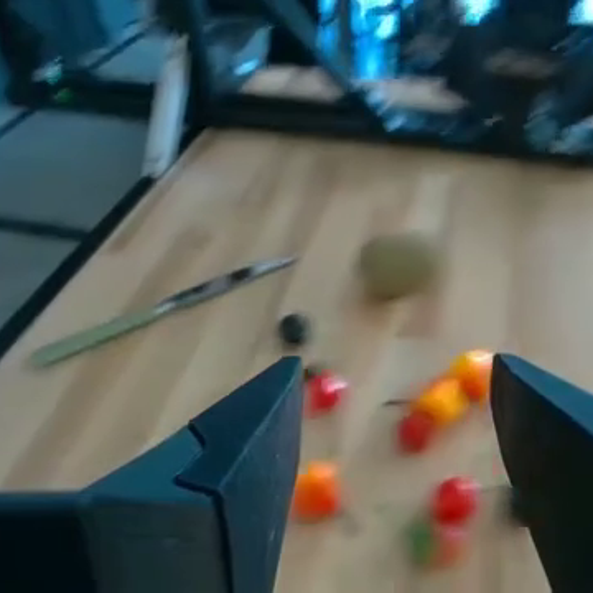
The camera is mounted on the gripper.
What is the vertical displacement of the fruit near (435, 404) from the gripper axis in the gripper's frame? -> down by 13 centimetres
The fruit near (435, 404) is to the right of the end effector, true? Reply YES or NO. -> YES
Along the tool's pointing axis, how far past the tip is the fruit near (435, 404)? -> 20 centimetres
